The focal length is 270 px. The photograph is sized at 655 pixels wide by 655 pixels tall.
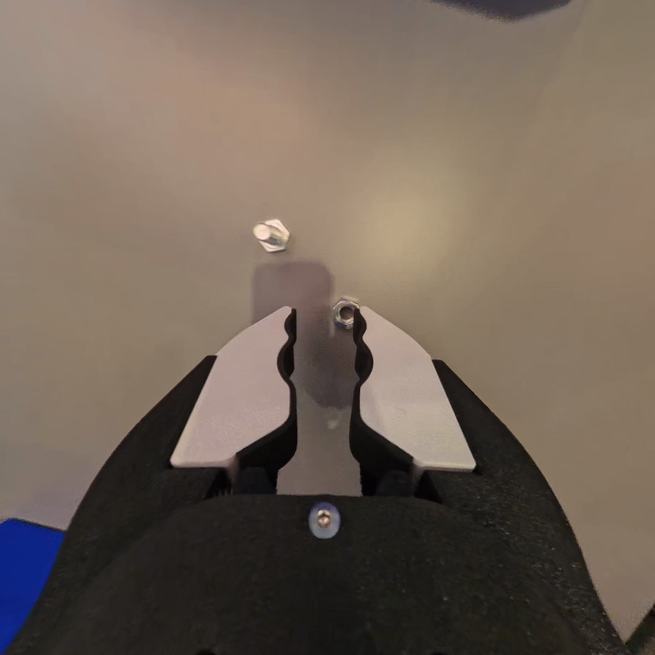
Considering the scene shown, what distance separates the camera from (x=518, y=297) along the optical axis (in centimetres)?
16.1

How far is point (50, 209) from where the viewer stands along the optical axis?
16.8 cm

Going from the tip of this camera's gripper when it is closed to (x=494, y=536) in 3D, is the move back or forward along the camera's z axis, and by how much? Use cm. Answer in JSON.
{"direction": "back", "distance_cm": 9.4}

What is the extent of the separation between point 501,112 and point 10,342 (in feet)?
1.102

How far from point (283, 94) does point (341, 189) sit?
0.183ft

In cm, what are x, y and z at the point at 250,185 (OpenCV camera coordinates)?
(-4.4, -8.1, 15.6)

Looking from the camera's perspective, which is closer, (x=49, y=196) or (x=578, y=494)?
(x=49, y=196)

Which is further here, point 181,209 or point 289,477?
point 289,477

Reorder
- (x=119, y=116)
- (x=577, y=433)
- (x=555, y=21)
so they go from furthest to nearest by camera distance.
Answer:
1. (x=577, y=433)
2. (x=119, y=116)
3. (x=555, y=21)

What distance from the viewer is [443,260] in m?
0.159

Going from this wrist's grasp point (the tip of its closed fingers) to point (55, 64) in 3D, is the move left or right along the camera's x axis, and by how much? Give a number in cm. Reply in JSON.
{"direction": "left", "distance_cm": 14.6}

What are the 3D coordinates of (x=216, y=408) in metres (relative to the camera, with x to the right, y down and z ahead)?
(-0.030, 0.022, 0.075)

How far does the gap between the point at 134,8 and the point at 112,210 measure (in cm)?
10.0

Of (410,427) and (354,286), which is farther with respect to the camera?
(354,286)

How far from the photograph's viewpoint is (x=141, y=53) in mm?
144

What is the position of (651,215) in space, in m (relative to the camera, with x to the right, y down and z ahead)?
(0.172, -0.059, 0.145)

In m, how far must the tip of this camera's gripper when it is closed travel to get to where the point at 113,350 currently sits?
0.153

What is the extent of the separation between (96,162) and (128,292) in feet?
0.247

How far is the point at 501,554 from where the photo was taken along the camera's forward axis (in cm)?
4.6

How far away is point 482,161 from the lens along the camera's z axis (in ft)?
0.477

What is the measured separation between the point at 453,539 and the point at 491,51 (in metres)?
0.200

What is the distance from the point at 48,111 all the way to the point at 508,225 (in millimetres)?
265

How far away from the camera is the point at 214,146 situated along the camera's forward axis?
0.502 feet

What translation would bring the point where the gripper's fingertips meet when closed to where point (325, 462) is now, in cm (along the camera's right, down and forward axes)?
(0.0, 10.4, 5.2)

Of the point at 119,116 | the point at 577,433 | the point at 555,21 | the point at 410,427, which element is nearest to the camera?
the point at 410,427

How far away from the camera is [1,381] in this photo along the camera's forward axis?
200 mm

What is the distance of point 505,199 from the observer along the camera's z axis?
0.489 ft
